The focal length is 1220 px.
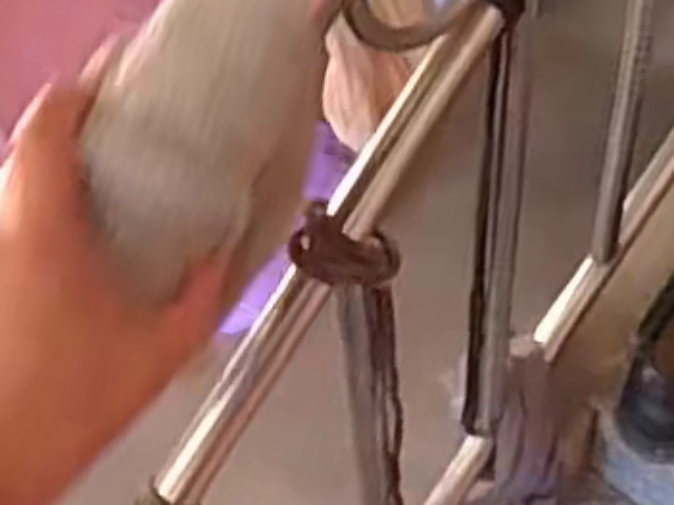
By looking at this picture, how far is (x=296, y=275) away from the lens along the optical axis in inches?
23.25

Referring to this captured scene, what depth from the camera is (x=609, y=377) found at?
1009 mm

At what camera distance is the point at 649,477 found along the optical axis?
1.039 metres

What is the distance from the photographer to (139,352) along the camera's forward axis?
0.436 meters

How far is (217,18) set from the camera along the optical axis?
0.431 metres

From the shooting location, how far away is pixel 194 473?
618mm

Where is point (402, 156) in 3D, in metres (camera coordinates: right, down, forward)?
(0.032, -0.047, 0.582)

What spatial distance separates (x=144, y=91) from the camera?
1.422 feet

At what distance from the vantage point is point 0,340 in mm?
418

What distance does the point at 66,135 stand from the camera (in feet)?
1.444
